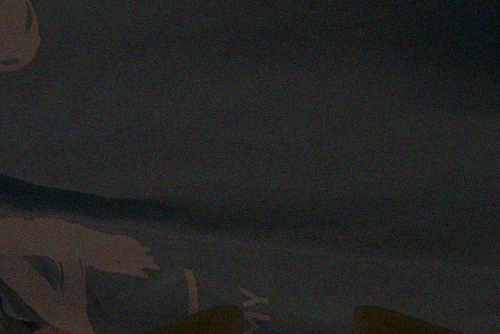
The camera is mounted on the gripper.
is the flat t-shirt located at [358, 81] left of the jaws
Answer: No
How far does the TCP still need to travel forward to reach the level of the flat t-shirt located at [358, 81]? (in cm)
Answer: 6.5 centimetres
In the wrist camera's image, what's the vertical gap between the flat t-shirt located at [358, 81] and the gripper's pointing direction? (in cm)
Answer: Up by 3.1 centimetres
